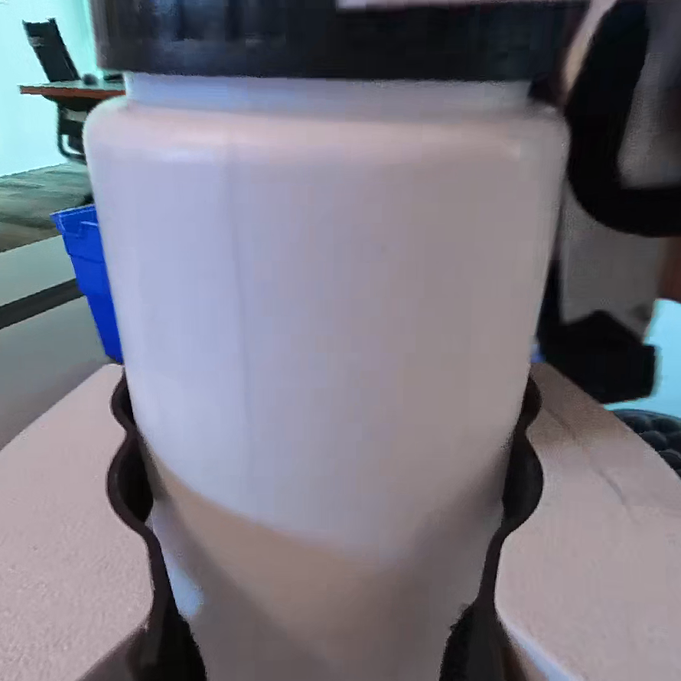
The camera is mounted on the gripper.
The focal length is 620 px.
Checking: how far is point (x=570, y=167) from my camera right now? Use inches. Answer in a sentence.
The estimated depth of point (x=570, y=167) from the camera is 3.8 in.
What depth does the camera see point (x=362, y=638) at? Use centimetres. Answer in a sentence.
Measured from the camera, point (x=362, y=638) is 9.7 cm away.
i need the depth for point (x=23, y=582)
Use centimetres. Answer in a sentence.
The estimated depth of point (x=23, y=582) from the camera is 7.2 cm.
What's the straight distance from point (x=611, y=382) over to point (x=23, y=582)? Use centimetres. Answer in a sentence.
The estimated distance from point (x=23, y=582) to point (x=611, y=382) is 12.6 cm.
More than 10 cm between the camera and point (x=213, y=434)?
No
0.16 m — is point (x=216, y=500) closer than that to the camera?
Yes
